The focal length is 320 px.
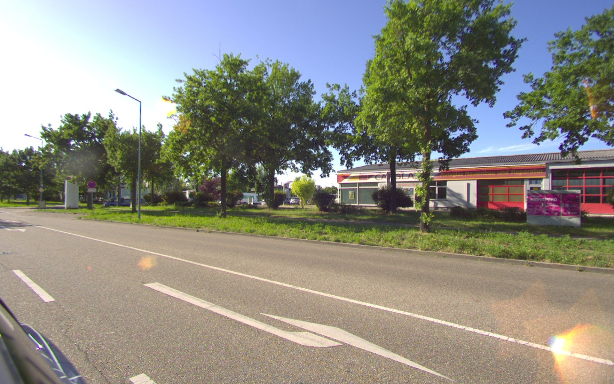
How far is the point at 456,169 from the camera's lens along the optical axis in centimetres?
2922

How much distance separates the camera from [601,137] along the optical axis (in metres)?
13.2

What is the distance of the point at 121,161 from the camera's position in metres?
25.4

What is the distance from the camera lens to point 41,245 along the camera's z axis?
1058 cm

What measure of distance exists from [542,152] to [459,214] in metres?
19.4

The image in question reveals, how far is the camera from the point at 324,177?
2933cm

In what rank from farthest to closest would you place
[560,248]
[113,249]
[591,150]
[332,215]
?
[591,150] → [332,215] → [113,249] → [560,248]

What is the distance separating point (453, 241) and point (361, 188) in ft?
84.7

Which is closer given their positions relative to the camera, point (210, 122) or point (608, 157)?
point (210, 122)

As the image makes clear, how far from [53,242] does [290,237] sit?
8537 millimetres

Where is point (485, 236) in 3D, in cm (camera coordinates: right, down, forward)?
(640, 153, 1114)

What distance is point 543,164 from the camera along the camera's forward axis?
25279 mm

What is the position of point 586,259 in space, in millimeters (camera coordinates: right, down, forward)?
(6983, 1643, 7843)

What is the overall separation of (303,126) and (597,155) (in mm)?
22576

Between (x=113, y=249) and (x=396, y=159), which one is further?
(x=396, y=159)

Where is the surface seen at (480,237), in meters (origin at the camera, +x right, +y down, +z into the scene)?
(6.16, 1.58, 11.04)

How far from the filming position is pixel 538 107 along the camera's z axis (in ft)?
50.7

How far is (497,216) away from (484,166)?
11384 mm

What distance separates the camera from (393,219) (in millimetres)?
19401

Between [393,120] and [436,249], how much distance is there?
24.9 feet

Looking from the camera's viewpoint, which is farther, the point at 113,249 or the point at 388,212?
the point at 388,212

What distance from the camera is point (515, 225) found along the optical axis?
1583cm

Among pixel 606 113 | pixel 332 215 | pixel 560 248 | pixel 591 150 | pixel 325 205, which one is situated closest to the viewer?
pixel 560 248
